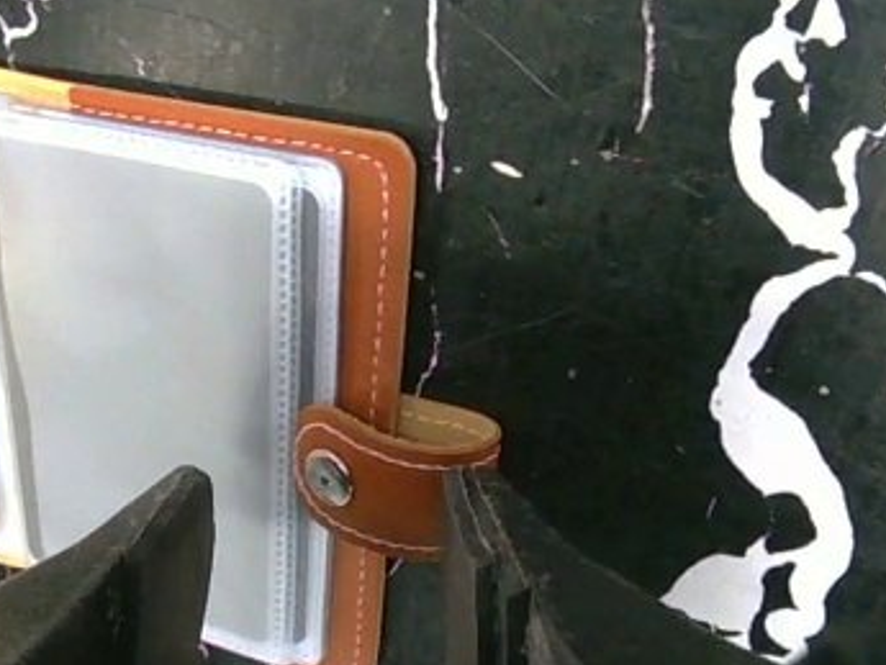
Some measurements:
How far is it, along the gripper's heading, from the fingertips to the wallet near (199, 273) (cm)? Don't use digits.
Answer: three centimetres
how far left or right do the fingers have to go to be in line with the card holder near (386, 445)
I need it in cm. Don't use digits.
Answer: right by one centimetre
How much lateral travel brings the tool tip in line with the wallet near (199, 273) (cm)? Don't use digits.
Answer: left by two centimetres
